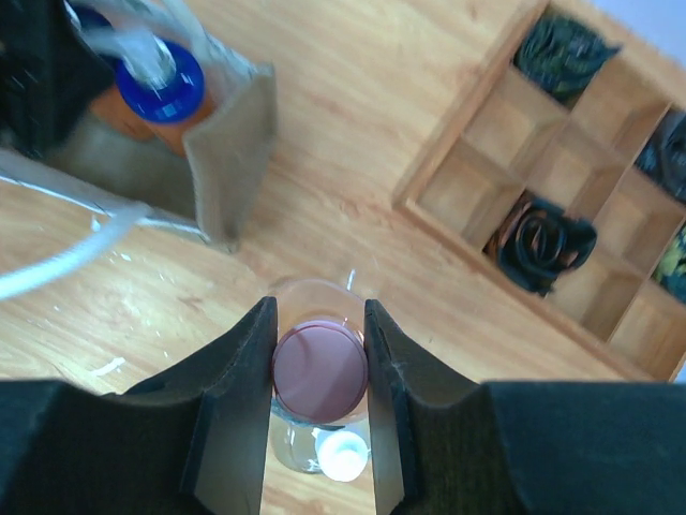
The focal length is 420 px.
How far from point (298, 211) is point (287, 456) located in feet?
0.754

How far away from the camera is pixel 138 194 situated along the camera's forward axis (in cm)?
39.7

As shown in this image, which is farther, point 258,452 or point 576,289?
point 576,289

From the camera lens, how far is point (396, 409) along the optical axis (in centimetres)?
6.7

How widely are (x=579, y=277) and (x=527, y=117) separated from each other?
18.8 cm

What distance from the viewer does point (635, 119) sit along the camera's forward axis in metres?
0.457

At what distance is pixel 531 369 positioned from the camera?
1.520 ft

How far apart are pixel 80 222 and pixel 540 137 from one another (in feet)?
1.554

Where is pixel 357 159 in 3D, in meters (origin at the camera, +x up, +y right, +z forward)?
(0.099, 0.018, 0.432)

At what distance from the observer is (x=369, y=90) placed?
43.3 centimetres

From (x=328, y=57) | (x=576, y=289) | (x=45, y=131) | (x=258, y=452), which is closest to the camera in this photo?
(x=258, y=452)

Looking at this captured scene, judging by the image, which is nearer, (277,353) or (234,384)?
(234,384)

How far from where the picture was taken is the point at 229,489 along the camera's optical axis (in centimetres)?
8.1

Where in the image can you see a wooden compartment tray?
(504, 161)

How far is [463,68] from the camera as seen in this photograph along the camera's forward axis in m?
0.448

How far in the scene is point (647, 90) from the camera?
0.444 metres

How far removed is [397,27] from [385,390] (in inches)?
17.58

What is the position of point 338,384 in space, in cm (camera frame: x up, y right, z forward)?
(-3.8, -0.1, 12.3)
